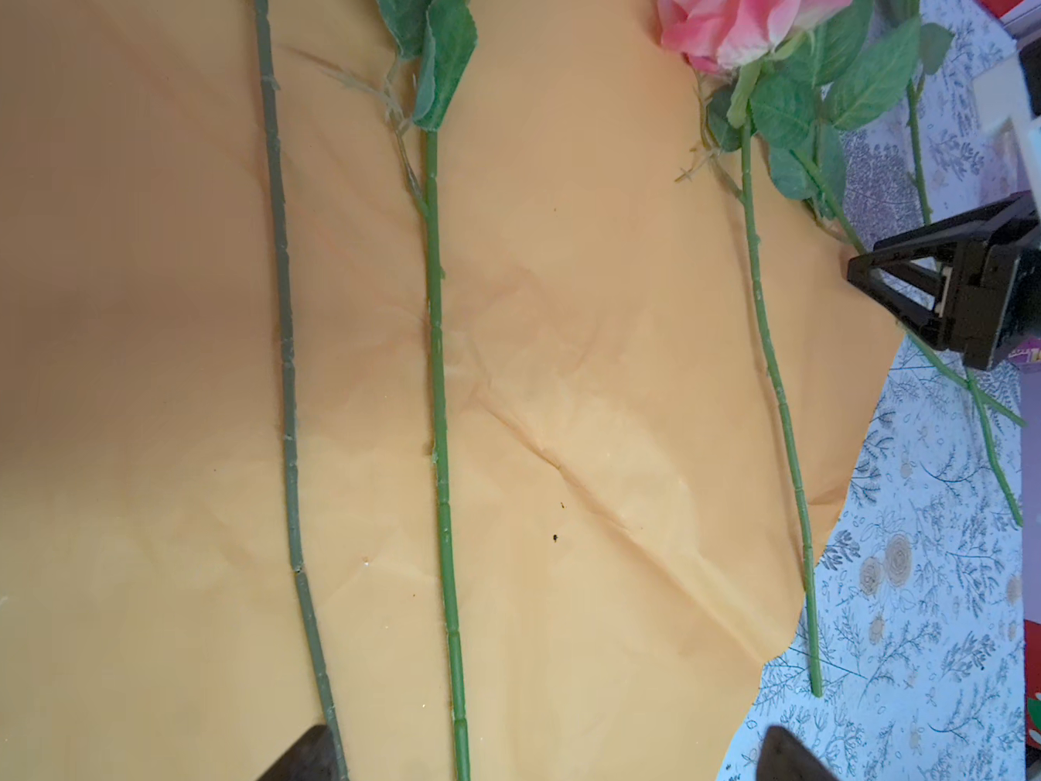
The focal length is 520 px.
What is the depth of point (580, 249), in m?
0.25
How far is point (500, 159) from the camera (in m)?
0.23
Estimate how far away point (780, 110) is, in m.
0.30
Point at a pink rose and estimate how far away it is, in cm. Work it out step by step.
Location: (728, 12)
Opposite edges: (660, 20), (824, 20)
Size in pixels = 824 - 660 = 164 px
Physical size ≈ 8.9 cm
Distance = focal length · physical size / size in pixels = 520 · 8.9 / 164 = 28.2 cm
